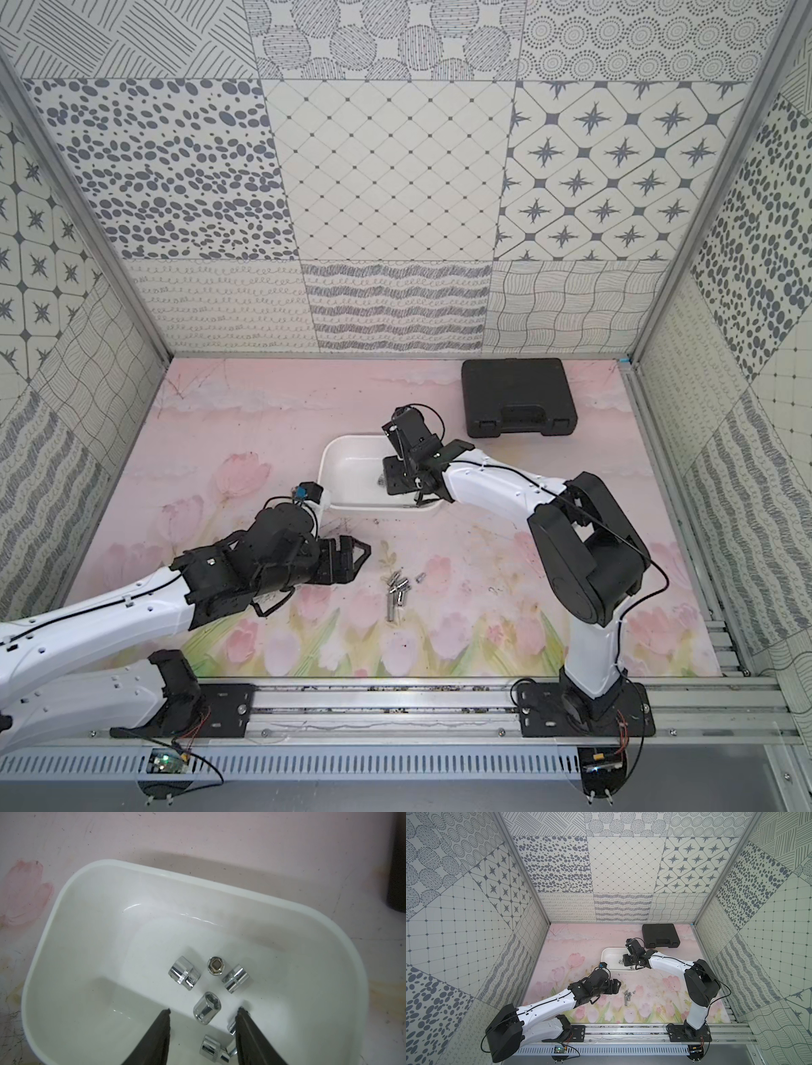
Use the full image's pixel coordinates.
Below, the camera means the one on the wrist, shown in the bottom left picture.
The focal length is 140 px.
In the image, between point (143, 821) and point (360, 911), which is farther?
point (143, 821)

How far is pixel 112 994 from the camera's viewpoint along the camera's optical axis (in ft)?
0.594

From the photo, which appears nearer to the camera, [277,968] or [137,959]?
[277,968]

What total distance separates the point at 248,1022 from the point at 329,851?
0.627 ft

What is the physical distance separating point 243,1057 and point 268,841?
0.200 metres

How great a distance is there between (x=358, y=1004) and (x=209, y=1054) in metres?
0.137

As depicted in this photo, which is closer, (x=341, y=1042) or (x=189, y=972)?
(x=341, y=1042)

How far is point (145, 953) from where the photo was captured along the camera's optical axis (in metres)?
0.180

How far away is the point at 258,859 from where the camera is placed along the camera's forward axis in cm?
16.8

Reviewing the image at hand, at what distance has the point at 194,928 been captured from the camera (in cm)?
17.1

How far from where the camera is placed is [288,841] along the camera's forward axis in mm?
165

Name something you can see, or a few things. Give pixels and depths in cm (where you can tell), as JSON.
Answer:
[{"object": "socket", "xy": [207, 1015], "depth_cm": 15.0}, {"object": "white storage box", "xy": [197, 878]}]

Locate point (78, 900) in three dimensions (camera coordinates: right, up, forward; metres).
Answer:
(-0.120, 0.033, 0.139)

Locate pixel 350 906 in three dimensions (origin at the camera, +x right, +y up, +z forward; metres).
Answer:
(0.153, 0.028, 0.146)

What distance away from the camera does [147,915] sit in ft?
0.606

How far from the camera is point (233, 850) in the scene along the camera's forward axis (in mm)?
175

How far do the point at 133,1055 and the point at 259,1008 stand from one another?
0.417 ft

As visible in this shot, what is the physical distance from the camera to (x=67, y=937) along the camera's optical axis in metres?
0.143
